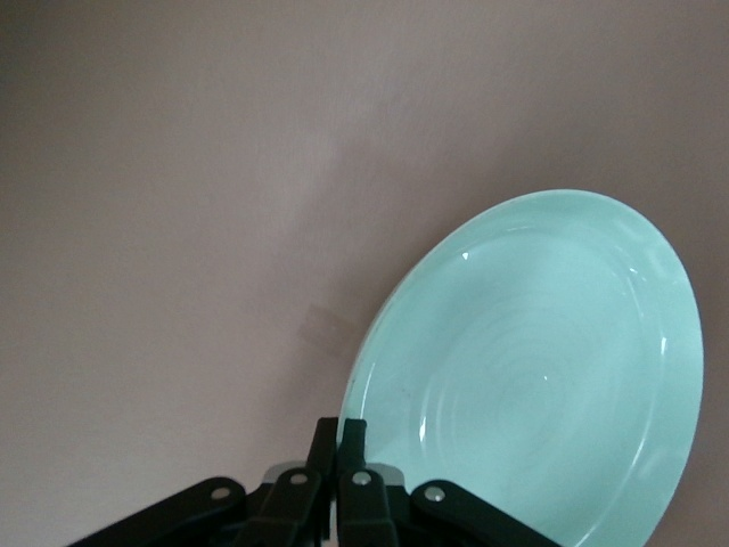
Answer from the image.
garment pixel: No garment in this image.
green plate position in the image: x=535, y=376
